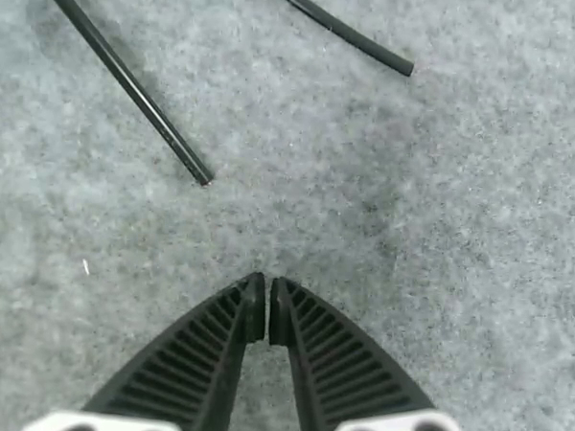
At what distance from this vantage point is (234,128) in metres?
0.15

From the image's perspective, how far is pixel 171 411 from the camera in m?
0.08

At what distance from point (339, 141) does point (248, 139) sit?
34mm

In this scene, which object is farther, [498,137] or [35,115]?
[498,137]

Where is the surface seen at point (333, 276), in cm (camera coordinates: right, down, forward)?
(1.7, 2.2, 15.3)

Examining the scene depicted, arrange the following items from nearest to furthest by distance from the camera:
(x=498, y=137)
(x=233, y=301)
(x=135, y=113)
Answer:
(x=233, y=301)
(x=135, y=113)
(x=498, y=137)

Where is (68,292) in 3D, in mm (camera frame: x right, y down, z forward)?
(-65, 23, 131)

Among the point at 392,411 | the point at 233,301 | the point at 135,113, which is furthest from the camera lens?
the point at 135,113

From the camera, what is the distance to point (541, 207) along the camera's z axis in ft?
0.59

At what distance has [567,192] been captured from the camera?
0.18 metres

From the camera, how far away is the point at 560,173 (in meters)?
0.18

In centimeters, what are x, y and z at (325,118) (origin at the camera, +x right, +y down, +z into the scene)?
(1.4, -3.6, 16.1)

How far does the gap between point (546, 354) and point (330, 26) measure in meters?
0.15

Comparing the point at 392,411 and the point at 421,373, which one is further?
the point at 421,373

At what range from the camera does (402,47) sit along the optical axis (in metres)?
0.17

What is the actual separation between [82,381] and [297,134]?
0.10m

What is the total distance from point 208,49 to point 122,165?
51 mm

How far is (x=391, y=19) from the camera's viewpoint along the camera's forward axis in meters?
0.17

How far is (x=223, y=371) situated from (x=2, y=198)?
0.290ft

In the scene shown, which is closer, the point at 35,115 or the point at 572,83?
the point at 35,115

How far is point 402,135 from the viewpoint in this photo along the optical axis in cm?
16.8

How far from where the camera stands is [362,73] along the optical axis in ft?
0.55

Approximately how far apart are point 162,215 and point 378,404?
0.09 metres
